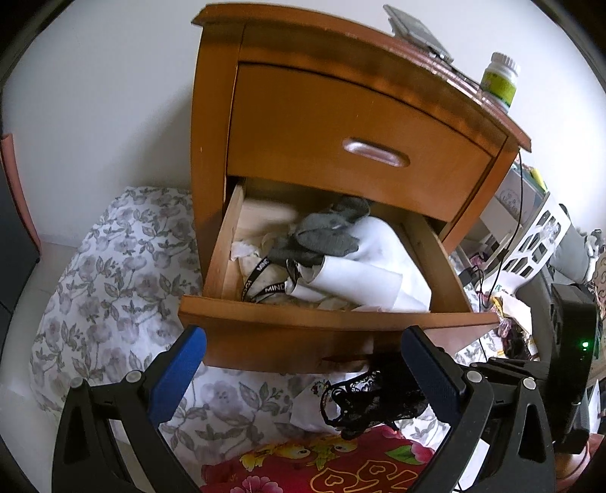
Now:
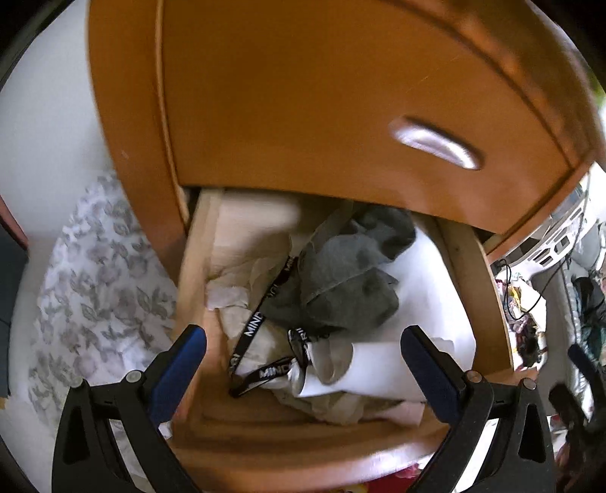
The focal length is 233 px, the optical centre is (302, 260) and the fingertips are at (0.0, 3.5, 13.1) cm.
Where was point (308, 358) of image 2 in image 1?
[298, 272]
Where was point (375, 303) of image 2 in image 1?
[340, 239]
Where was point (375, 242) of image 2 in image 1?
[343, 217]
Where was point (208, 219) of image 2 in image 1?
[237, 205]
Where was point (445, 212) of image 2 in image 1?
[394, 200]
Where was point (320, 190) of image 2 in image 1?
[307, 182]
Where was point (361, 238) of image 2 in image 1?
[334, 215]
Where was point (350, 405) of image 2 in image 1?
[328, 308]
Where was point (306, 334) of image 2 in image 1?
[298, 262]
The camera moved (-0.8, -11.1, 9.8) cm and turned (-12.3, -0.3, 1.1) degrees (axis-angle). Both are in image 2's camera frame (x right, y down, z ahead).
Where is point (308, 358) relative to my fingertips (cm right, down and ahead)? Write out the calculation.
Same point in image 1: (298, 272)
Lens distortion: small
With the camera's turn undone = (298, 272) rotated by (12.3, 0.3, -1.1) degrees = (299, 222)
Shift in y = 222 − 358 = -136 px
Pixels from centre = 222 − 260 = -38 px
Depth = (focal length × move down − pixels from centre × move ahead) / shift = (233 × (-11.1) − (-38) × 9.8) / (-136) = (-2586.3 − (-372.4)) / (-136) = -2213.9 / (-136) = 16.3 cm
Right of the camera ≈ 0.4 cm
Down from the camera ≈ 7.3 cm
From the fingertips = (right, down, depth) − fingertips = (0.4, 7.3, 16.3) − (0.0, 3.5, 13.1) = (0.4, 3.8, 3.2) cm
Is that point where the fingertips would close? no
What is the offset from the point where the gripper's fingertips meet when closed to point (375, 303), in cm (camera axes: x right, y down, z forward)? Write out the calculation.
Same point in image 1: (340, 239)
Lens distortion: small
With the camera's turn undone = (340, 239) rotated by (12.3, 0.3, -1.1) degrees = (342, 186)
Shift in y = 186 − 303 = -117 px
Pixels from centre = 186 − 260 = -74 px
Depth = (focal length × move down − pixels from centre × move ahead) / shift = (233 × (-11.1) − (-74) × 9.8) / (-117) = (-2586.3 − (-725.2)) / (-117) = -1861.1 / (-117) = 15.9 cm
Right of the camera ≈ 5.3 cm
Down from the camera ≈ 3.1 cm
From the fingertips = (right, down, depth) − fingertips = (5.3, 3.1, 15.9) − (0.0, 3.5, 13.1) = (5.3, -0.4, 2.8) cm
Is that point where the fingertips would close? no
